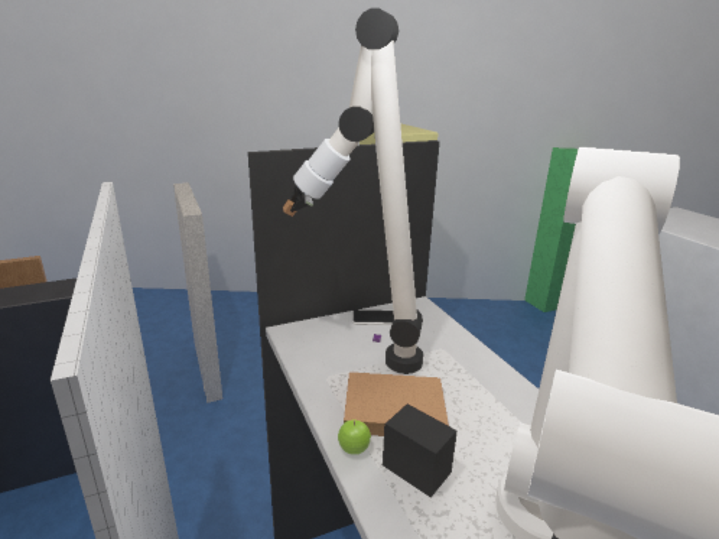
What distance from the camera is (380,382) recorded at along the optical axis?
1026mm

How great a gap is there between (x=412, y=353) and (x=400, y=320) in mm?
98

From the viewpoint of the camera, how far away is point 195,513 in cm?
179.5

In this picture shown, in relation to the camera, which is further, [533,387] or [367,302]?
[367,302]

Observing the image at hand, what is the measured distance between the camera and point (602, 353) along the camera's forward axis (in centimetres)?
42.4

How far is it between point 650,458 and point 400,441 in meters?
0.514

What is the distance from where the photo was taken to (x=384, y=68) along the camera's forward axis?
86.5 centimetres

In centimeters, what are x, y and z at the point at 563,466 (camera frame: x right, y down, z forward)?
(15.1, 14.6, 35.8)

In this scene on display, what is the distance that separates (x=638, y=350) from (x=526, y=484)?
1.270ft

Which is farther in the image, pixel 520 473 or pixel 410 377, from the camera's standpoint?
pixel 410 377

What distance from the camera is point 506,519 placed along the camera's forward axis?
0.755m

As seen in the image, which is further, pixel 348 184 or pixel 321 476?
pixel 321 476

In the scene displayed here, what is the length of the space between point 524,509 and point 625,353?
45.4cm

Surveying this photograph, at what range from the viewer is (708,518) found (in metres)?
0.323

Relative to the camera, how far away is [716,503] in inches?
12.66

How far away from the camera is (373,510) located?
0.778m

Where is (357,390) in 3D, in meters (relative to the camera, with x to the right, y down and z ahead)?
(-0.005, 0.257, 0.997)
